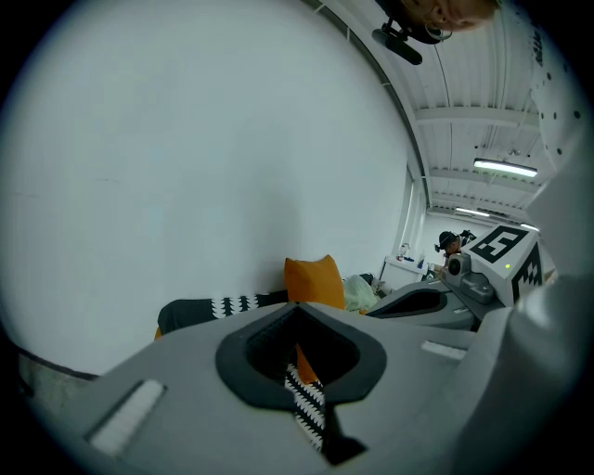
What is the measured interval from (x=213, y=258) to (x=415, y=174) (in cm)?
361.6

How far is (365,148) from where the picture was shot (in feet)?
2.770

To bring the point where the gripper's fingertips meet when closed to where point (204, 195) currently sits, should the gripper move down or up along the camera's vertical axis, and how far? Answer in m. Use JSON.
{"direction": "up", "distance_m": 0.175}

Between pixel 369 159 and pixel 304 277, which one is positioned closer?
pixel 304 277

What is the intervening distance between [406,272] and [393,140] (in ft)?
4.727

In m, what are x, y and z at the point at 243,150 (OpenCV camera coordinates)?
(-0.179, -0.284, 0.411)

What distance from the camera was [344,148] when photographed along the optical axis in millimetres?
714

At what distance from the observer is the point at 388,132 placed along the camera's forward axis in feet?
3.470

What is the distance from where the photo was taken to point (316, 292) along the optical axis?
1.612ft

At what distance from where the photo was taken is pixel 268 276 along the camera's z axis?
572mm

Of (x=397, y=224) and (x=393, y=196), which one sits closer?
(x=393, y=196)

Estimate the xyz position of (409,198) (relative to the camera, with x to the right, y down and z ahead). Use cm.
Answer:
(242.0, -79.9, 247.0)

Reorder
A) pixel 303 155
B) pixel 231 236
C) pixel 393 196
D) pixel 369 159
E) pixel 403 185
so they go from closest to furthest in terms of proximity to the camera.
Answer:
pixel 231 236
pixel 303 155
pixel 369 159
pixel 393 196
pixel 403 185

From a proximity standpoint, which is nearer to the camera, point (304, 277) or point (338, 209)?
point (304, 277)

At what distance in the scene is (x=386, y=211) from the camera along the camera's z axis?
4.070ft

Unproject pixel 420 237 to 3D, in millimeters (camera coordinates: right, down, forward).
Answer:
(4017, 60, 3659)

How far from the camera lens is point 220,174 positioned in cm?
38.7

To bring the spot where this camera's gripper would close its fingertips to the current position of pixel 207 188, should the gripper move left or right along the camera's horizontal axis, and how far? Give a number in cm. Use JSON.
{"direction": "left", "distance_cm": 28.0}

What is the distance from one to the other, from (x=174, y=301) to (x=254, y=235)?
14.39 inches

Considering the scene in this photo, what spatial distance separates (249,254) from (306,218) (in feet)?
0.989

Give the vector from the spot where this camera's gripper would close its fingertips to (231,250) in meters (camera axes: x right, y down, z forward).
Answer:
(-0.235, 0.002, 0.348)

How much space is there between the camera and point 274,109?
43.3 cm

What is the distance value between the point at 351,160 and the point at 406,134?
172.5cm

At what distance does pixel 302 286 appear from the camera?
47.9 cm

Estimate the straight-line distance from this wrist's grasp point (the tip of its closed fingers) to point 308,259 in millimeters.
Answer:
593

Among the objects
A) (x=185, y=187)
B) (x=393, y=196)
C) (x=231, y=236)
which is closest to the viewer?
(x=185, y=187)

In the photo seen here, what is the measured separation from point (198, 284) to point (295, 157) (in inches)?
23.91
